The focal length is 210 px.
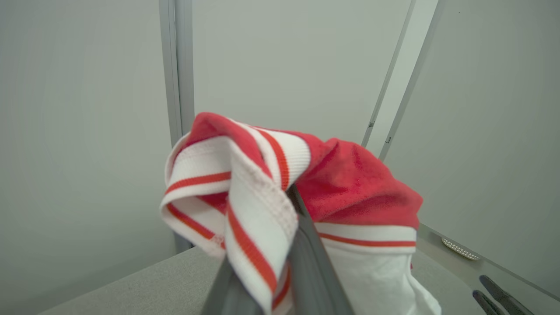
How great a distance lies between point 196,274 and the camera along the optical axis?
17.32 inches

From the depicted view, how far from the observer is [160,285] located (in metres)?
0.413

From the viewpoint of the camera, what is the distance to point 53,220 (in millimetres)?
434

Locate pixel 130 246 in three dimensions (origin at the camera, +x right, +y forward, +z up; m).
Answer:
(-0.398, 0.554, -0.211)

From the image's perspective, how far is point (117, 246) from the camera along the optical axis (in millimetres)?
539

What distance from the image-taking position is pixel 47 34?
288mm

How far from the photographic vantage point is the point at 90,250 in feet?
1.684

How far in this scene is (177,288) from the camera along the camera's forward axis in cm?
40.8

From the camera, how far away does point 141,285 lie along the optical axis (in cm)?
39.8

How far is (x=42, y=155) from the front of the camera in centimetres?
36.0
